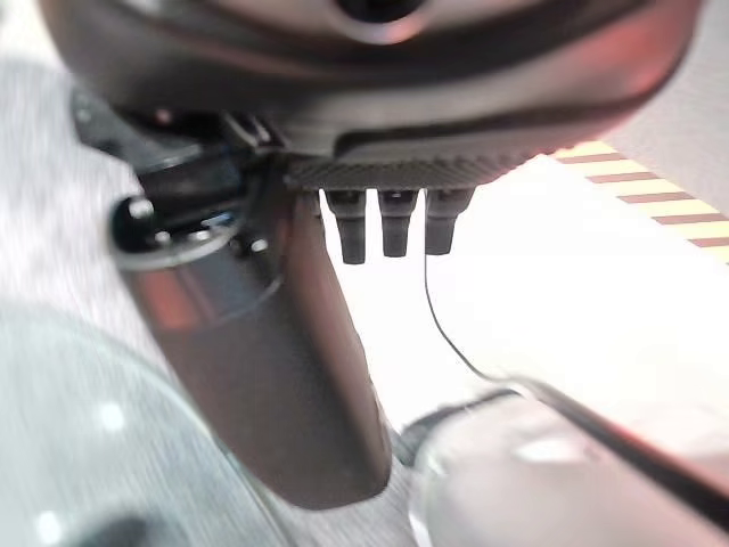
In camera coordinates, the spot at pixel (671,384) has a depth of 38 cm.
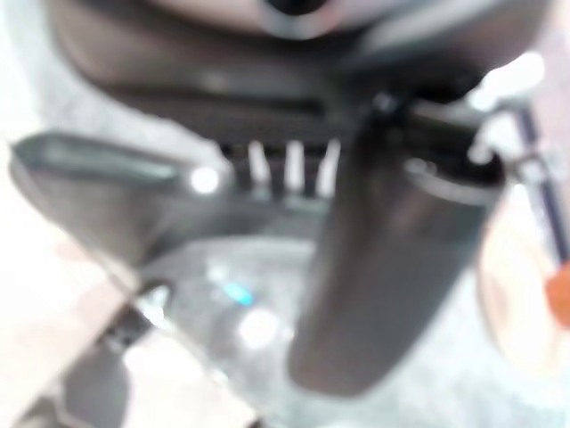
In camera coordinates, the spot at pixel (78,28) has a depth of 5 cm.
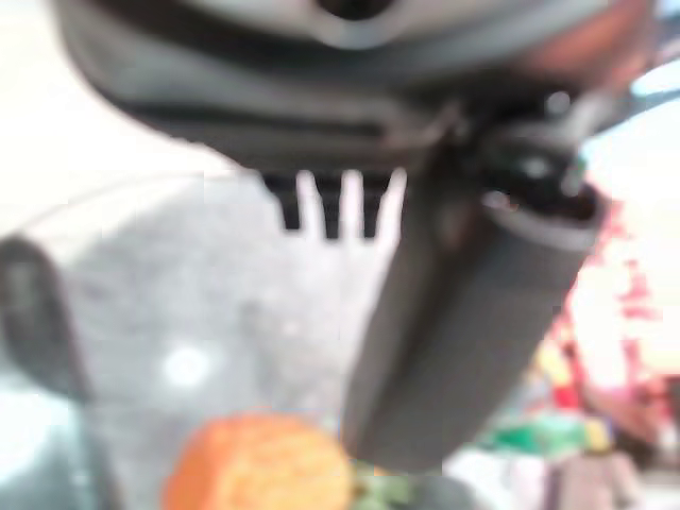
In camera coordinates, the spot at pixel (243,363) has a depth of 28 cm.
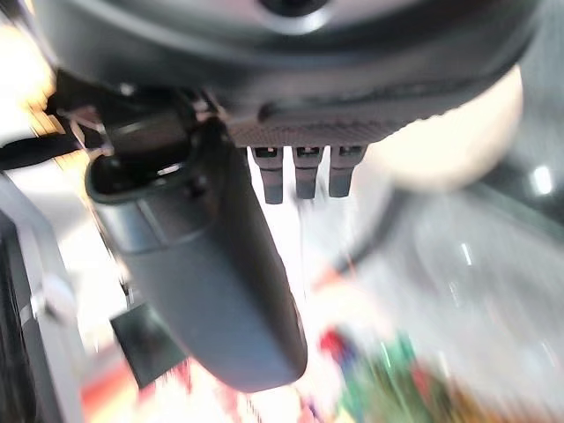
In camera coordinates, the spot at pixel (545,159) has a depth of 22 cm.
